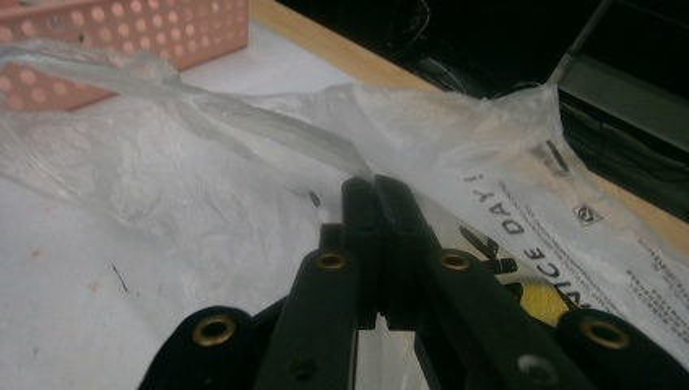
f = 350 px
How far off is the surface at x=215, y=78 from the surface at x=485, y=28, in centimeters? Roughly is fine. 164 centimeters
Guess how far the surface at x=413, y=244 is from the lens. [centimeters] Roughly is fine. 8 centimeters
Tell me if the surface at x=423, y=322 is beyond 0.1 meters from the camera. no
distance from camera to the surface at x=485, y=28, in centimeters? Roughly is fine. 163 centimeters
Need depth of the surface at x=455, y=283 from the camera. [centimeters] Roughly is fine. 7 centimeters
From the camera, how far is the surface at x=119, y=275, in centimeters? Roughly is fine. 21 centimeters
